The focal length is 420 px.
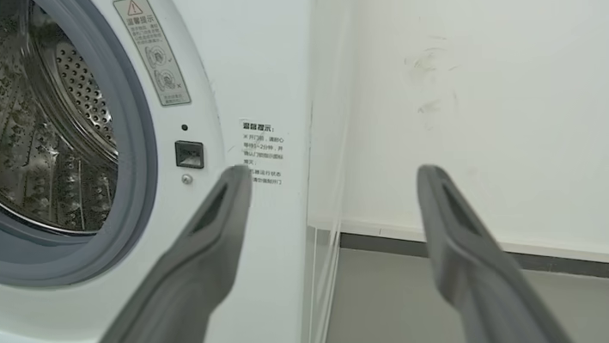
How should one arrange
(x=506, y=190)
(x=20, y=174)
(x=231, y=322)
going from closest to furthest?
(x=231, y=322), (x=20, y=174), (x=506, y=190)

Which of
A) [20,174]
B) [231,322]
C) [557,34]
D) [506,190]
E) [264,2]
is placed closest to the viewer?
[264,2]

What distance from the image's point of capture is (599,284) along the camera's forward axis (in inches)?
37.92

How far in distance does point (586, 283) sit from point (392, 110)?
61.9 cm

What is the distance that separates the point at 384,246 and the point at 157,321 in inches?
41.05

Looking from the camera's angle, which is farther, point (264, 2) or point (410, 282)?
point (410, 282)

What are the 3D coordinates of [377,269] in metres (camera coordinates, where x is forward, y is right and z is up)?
(1.015, 0.174, -0.232)

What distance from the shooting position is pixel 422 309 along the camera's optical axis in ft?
2.927

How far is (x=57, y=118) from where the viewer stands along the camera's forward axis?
816 millimetres

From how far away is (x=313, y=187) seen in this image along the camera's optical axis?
34.7 centimetres

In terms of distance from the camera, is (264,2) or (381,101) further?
(381,101)

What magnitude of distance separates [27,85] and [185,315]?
85.6 centimetres

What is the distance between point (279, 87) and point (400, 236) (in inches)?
32.61

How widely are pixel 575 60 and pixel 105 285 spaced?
895mm

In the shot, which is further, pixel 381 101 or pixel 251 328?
pixel 381 101

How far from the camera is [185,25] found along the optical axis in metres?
0.296

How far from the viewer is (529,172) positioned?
3.020ft

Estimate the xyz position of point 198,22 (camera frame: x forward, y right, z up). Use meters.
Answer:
(0.283, -0.070, 0.099)

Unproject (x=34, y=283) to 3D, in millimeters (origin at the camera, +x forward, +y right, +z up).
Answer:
(446, -273, -113)

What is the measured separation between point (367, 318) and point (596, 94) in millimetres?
656

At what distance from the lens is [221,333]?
40.0 cm

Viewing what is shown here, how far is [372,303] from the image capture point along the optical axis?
915 millimetres

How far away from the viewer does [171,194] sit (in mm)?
370
